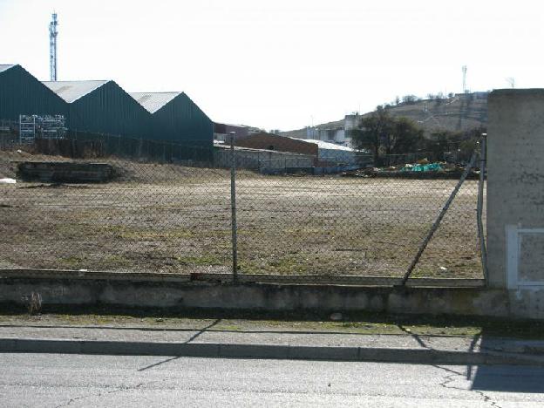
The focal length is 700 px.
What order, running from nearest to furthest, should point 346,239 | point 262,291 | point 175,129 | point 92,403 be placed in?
1. point 92,403
2. point 262,291
3. point 346,239
4. point 175,129

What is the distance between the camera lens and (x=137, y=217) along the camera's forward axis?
18440 mm

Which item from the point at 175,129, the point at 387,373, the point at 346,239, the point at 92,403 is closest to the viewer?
the point at 92,403

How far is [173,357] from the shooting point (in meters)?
7.36

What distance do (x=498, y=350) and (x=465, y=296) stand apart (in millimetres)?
1341

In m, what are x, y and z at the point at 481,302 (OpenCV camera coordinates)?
(2.57, 1.20, 8.60)

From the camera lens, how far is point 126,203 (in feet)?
75.2

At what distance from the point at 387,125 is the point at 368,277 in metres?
66.8

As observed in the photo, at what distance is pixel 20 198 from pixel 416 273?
18.1 m

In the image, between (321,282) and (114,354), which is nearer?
(114,354)

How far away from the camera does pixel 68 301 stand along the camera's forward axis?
361 inches

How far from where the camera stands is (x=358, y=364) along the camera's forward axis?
716 centimetres

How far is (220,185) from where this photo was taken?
3794 centimetres

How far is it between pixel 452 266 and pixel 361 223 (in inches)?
263

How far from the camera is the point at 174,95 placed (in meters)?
68.3

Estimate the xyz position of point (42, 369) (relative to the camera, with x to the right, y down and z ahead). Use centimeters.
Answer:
(-225, 162, 690)

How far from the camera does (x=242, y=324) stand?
8391 mm

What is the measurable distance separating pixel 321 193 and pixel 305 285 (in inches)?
921

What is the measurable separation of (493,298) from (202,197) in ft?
64.9

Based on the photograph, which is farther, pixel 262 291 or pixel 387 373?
pixel 262 291

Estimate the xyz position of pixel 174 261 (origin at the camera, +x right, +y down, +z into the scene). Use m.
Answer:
(-1.56, 0.93, 11.25)

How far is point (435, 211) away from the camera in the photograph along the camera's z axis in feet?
70.3

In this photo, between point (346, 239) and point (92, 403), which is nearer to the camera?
point (92, 403)
